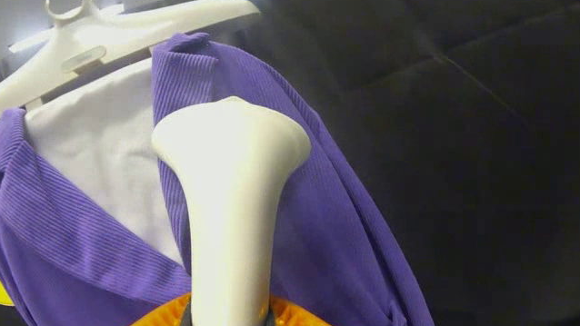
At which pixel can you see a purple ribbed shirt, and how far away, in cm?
(334,225), 20.1 cm

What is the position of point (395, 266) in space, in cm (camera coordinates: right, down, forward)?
(8.8, 9.2, 21.5)

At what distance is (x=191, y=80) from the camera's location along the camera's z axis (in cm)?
19.0

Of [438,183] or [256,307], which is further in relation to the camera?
[438,183]

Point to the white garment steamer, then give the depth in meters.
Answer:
[230, 225], 0.114 meters

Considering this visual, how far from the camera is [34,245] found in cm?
14.1

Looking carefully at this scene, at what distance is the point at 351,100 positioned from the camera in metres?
0.763

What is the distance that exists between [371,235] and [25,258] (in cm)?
27.3

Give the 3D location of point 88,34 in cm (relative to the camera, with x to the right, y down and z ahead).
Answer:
(-18.6, -14.8, 21.4)

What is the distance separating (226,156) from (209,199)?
2.2cm

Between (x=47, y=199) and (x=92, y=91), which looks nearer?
(x=47, y=199)

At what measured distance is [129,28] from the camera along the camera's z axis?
0.751 feet

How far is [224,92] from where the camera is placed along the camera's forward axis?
0.199 meters

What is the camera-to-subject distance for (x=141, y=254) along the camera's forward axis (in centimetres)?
17.1

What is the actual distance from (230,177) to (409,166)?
0.636 meters

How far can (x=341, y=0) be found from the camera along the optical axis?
61.8 centimetres

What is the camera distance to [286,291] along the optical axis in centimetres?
19.4

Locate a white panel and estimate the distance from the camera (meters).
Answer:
[106, 153], 0.191 meters

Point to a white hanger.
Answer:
(88, 45)

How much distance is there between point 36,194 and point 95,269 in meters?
0.076

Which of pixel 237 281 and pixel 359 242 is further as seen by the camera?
pixel 359 242
